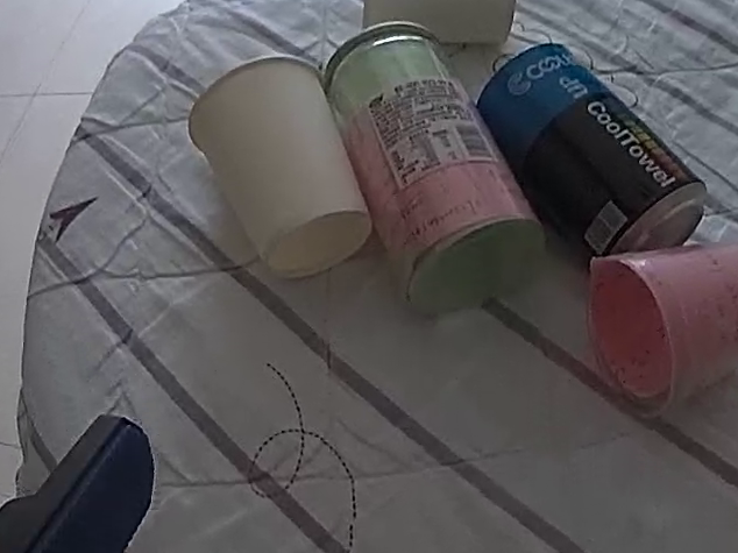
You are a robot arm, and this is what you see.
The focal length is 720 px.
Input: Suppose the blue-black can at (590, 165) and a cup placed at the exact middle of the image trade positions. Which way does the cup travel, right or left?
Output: right
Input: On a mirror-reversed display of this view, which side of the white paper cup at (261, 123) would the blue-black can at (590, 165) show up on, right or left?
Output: left
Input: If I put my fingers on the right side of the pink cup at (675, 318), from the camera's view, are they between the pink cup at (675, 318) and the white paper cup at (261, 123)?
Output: no
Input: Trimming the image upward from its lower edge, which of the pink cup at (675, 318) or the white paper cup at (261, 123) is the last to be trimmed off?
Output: the white paper cup
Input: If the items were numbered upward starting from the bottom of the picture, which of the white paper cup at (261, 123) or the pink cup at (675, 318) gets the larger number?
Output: the white paper cup
